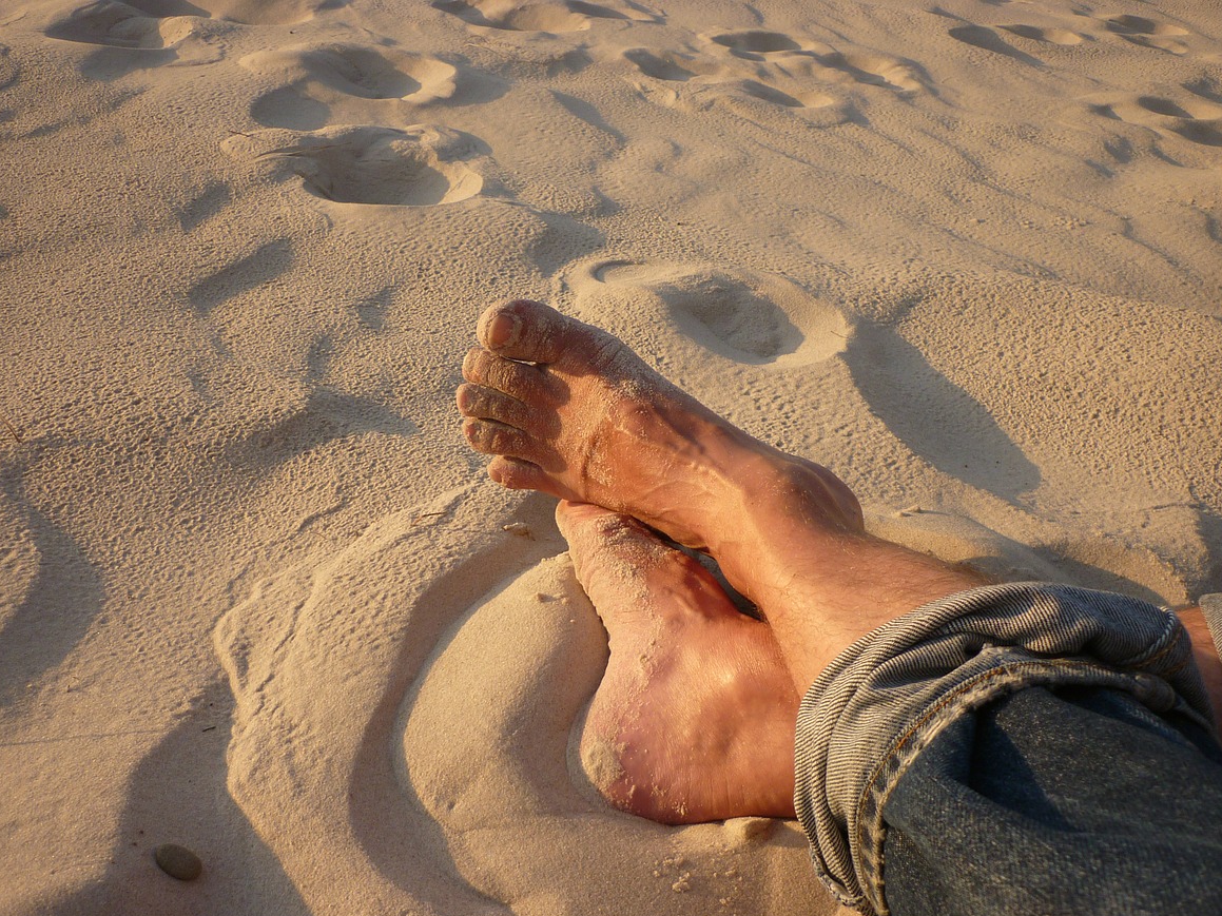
So how far away from us is the rolled up jean cuff at [954, 684] in this picture in centimeters? Round it. -> 53
